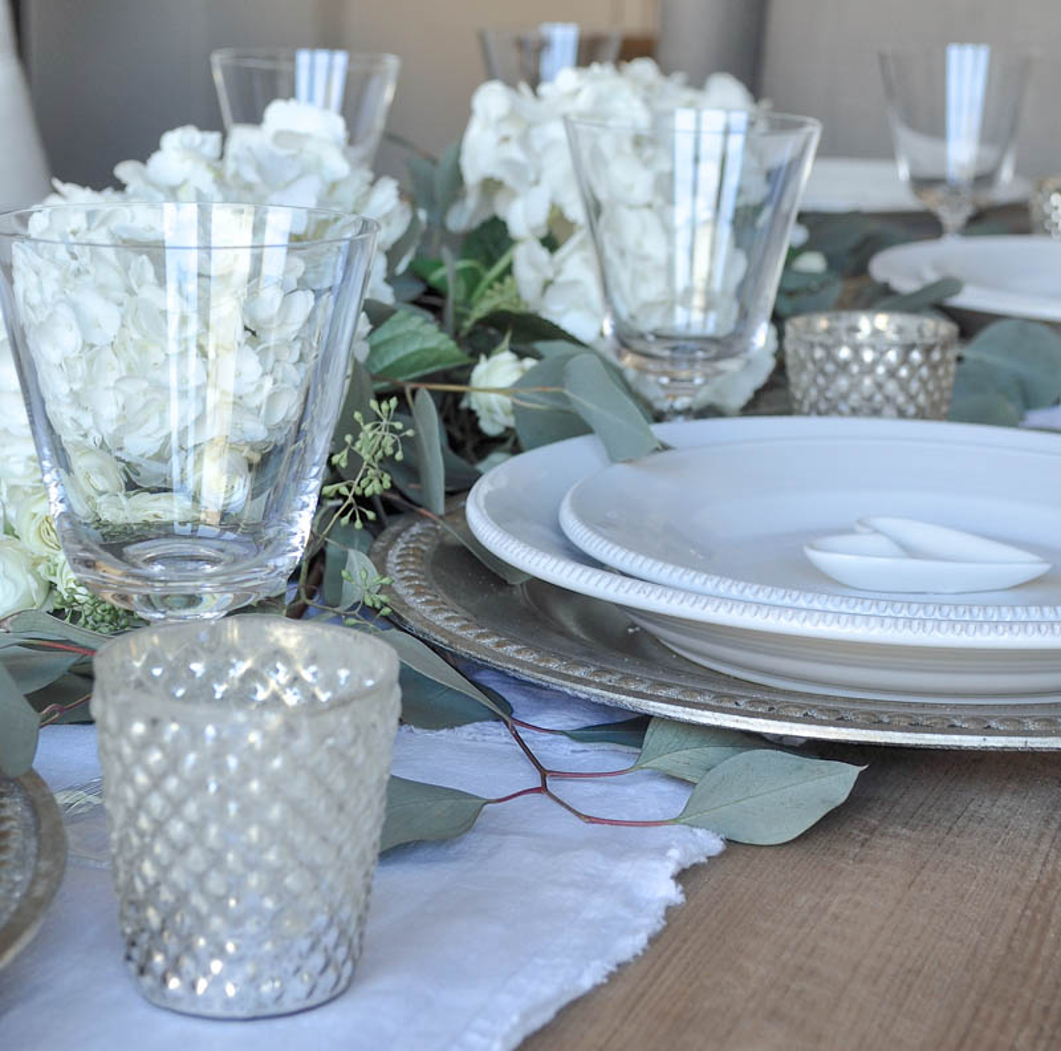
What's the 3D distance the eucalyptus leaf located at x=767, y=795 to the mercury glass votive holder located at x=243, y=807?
16.2 cm
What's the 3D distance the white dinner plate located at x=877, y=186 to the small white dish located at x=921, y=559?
109.2 cm
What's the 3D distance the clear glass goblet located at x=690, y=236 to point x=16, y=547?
29.6 cm
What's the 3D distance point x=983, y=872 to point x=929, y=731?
4.0 cm
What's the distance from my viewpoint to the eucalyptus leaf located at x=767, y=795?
63.0 cm
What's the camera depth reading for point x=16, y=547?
71.1 cm
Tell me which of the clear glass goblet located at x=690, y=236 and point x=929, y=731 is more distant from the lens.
the clear glass goblet located at x=690, y=236
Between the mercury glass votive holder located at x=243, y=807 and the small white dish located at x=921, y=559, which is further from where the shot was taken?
the small white dish
